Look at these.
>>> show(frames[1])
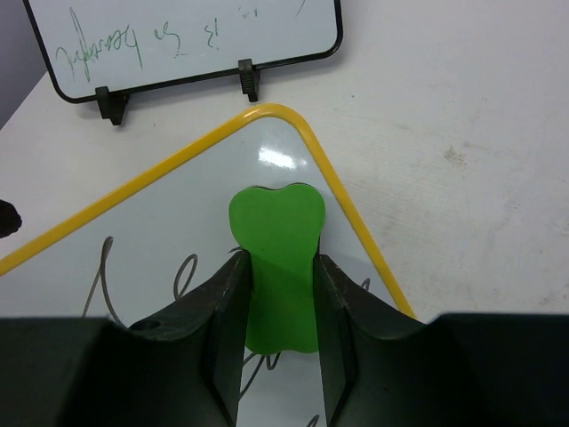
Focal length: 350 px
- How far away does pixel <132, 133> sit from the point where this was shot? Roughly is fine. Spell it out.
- Three hundred sixty-five millimetres.
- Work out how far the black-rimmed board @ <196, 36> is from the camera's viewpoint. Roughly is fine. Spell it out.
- Three hundred thirty-three millimetres.
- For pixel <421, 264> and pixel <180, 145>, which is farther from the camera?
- Pixel <180, 145>.
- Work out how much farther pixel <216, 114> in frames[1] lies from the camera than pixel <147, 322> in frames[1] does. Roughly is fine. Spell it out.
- Two hundred seventy-nine millimetres.
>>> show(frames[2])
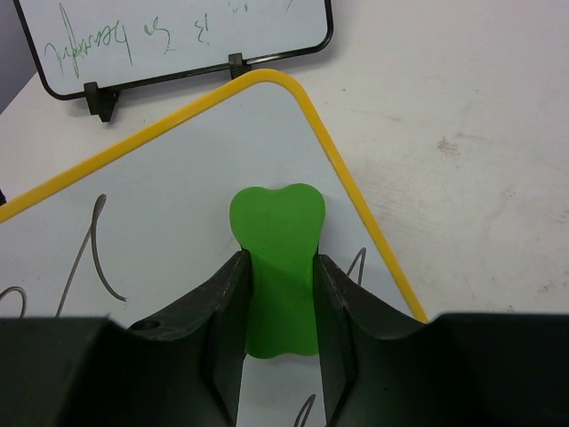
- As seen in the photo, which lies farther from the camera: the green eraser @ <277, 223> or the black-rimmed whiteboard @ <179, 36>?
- The black-rimmed whiteboard.
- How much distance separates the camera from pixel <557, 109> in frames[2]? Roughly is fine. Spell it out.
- Two hundred seventy-nine millimetres.
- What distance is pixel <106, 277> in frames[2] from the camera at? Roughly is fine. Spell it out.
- One hundred forty-five millimetres.
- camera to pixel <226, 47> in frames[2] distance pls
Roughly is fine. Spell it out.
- Three hundred thirty-two millimetres.
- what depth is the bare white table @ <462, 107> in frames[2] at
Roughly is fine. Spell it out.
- Two hundred ninety-six millimetres.
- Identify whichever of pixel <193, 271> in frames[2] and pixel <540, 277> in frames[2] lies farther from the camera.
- Pixel <540, 277> in frames[2].
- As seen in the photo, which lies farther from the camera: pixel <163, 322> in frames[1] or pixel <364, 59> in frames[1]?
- Pixel <364, 59> in frames[1].
